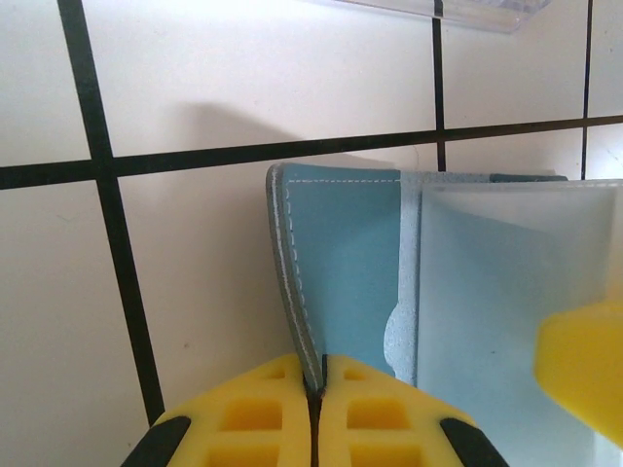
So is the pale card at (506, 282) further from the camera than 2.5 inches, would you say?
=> yes
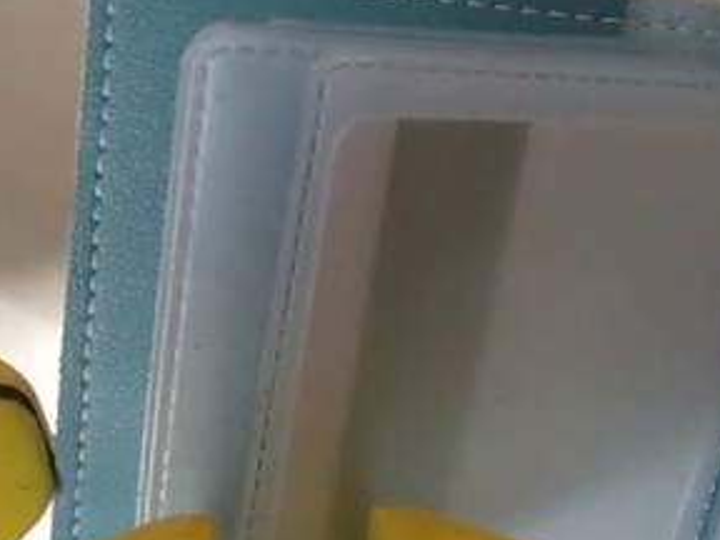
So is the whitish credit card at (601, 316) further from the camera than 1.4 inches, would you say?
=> yes
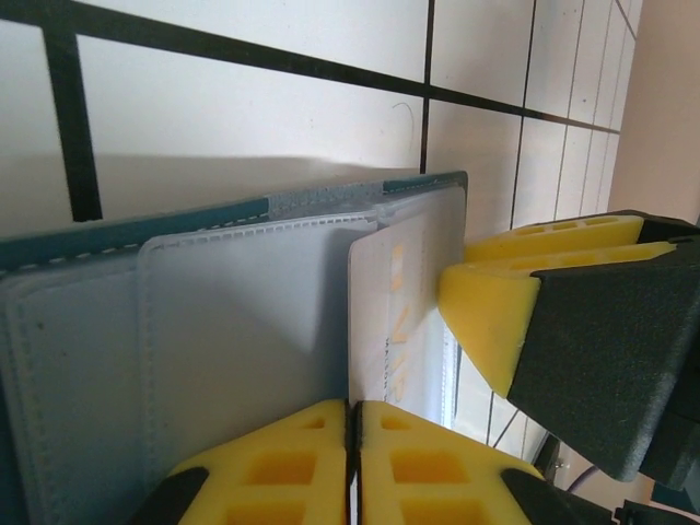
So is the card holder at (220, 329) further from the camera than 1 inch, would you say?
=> yes
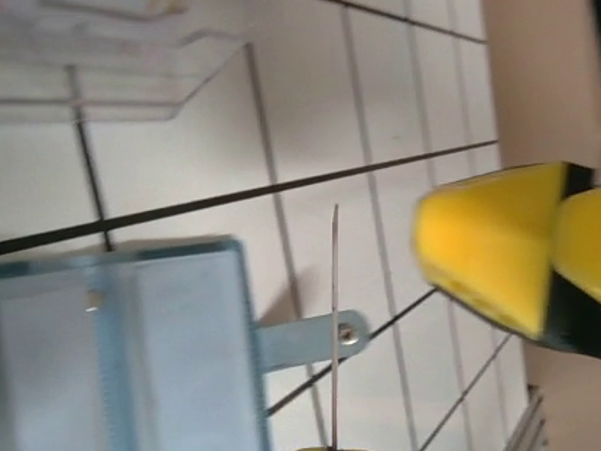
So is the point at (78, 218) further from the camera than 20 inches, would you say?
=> no
